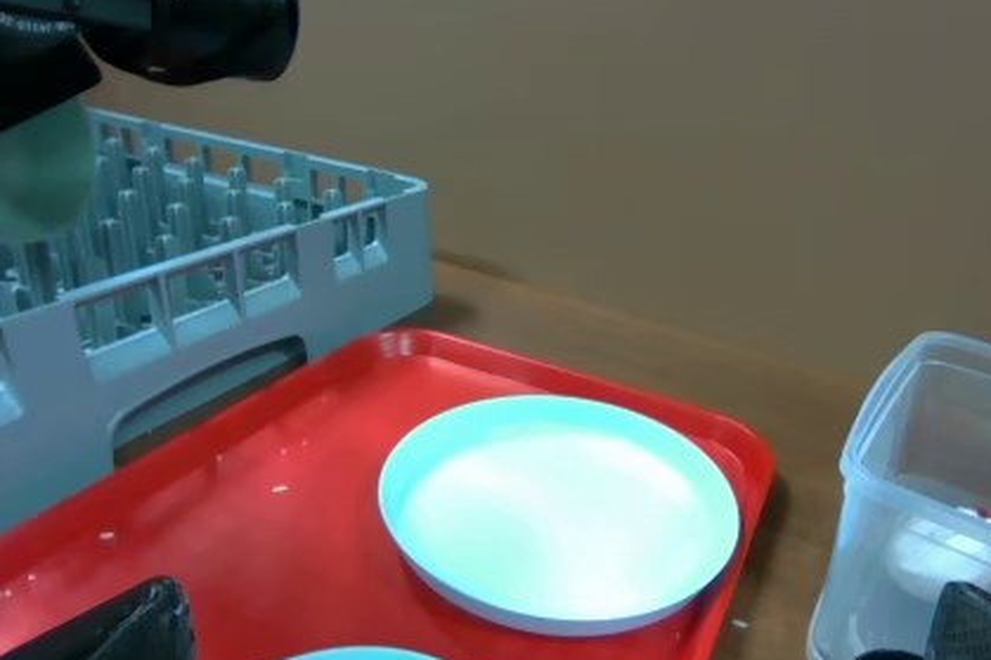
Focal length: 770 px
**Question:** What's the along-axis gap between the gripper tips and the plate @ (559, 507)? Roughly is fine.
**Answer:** 10 in

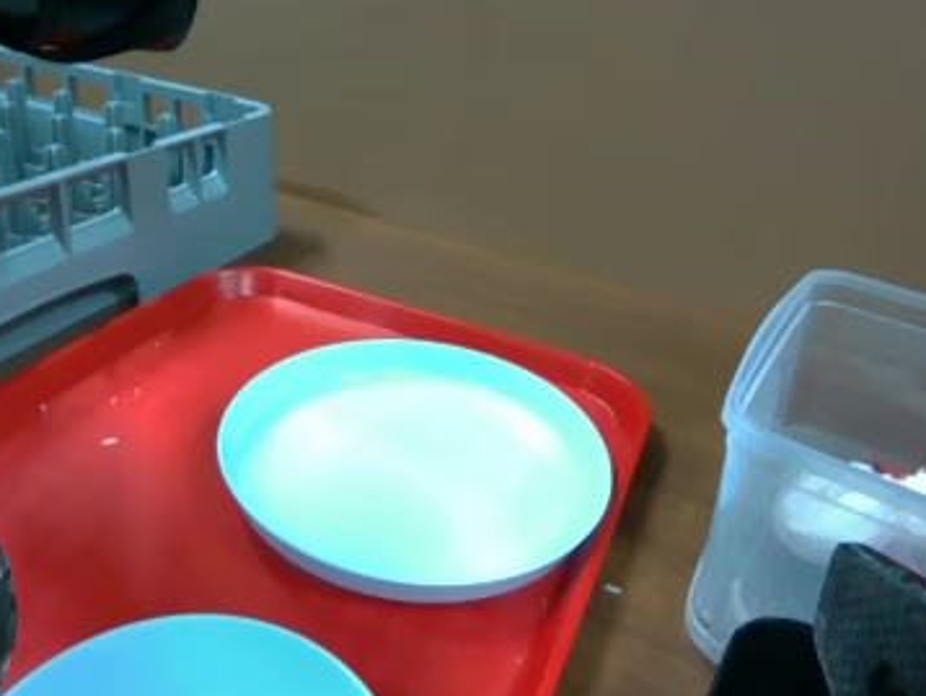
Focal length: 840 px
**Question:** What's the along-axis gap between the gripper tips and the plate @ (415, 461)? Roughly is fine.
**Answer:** 10 in

